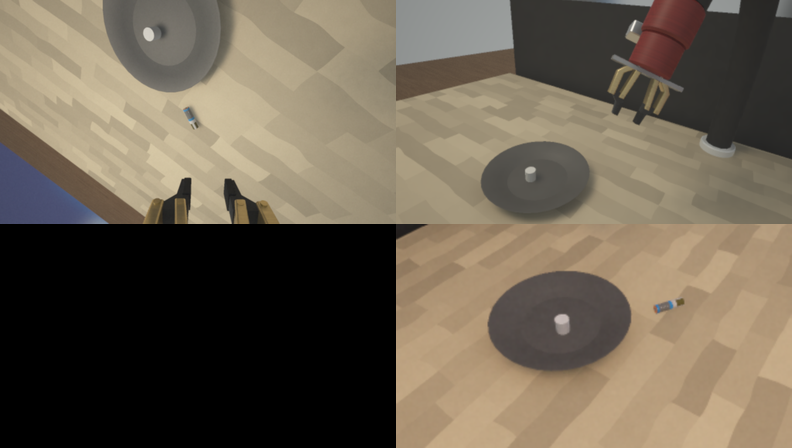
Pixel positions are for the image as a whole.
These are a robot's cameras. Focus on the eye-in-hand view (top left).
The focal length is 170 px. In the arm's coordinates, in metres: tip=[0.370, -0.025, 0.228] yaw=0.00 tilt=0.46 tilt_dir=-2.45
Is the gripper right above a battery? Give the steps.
Battery: pixel (190, 118)
Where the gripper would land: (244, 89)
Gap right in the picture ≈ -0.098 m
Gap up in the picture ≈ -0.078 m
Picture right, in the arm's axes = (cos(yaw), sin(yaw)) = (cos(0.00), sin(0.00)) = (1.000, 0.000)
Picture up, in the arm's axes = (-sin(yaw), cos(yaw)) = (0.000, 1.000)
Move = gap right × picture right + gap up × picture up = -0.098 × (1.000, 0.000) + (-0.078) × (0.000, 1.000) = (-0.098, -0.078) m
Target = tip + move = (0.370, -0.025) + (-0.098, -0.078) = (0.272, -0.103) m
Distance to move = √((-0.098)² + (-0.078)²) = 0.125 m
Lined up (within 0.02 m)? 0.125 ≥ 0.02, so no
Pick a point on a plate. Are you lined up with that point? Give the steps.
Plate: pixel (175, 45)
Where the gripper would land: (244, 89)
Gap right in the picture ≈ -0.132 m
Gap up in the picture ≈ 0.063 m
Picture right, in the arm's axes = (cos(yaw), sin(yaw)) = (cos(0.00), sin(0.00)) = (1.000, 0.000)
Picture up, in the arm's axes = (-sin(yaw), cos(yaw)) = (0.000, 1.000)
Move = gap right × picture right + gap up × picture up = -0.132 × (1.000, 0.000) + 0.063 × (0.000, 1.000) = (-0.132, 0.063) m
Target = tip + move = (0.370, -0.025) + (-0.132, 0.063) = (0.238, 0.038) m
Distance to move = √((-0.132)² + 0.063²) = 0.146 m
Lined up (within 0.02 m)? 0.146 ≥ 0.02, so no
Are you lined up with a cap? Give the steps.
Cap: pixel (152, 33)
Where the gripper would land: (244, 89)
Gap right in the picture ≈ -0.162 m
Gap up in the picture ≈ 0.083 m
Picture right, in the arm's axes = (cos(yaw), sin(yaw)) = (cos(0.00), sin(0.00)) = (1.000, 0.000)
Picture up, in the arm's axes = (-sin(yaw), cos(yaw)) = (0.000, 1.000)
Move = gap right × picture right + gap up × picture up = -0.162 × (1.000, 0.000) + 0.083 × (0.000, 1.000) = (-0.162, 0.083) m
Target = tip + move = (0.370, -0.025) + (-0.162, 0.083) = (0.208, 0.058) m
Distance to move = √((-0.162)² + 0.083²) = 0.182 m
Lined up (within 0.02 m)? 0.182 ≥ 0.02, so no
